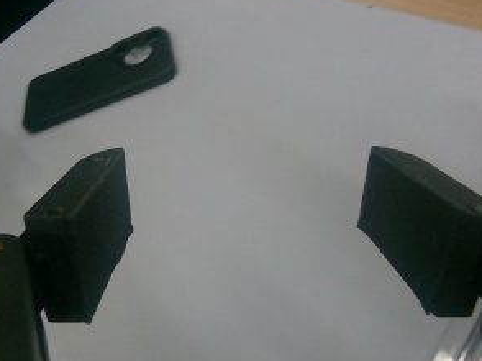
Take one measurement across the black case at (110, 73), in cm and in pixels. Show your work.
Real size ≈ 16.3 cm
Opposite edges: (24, 107), (171, 50)
Size in pixels = √((171 - 24)² + (107 - 50)²) = 158 px
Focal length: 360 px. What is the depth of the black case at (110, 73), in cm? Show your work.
Depth = focal length × real size / size in pixels = 360 × 16.3 / 158 = 37.1 cm
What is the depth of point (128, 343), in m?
0.22
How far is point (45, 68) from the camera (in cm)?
41.3
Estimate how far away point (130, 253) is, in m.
0.25
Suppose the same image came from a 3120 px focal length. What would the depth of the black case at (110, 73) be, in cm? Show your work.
Depth = focal length × real size / size in pixels = 3120 × 16.3 / 158 = 321.9 cm
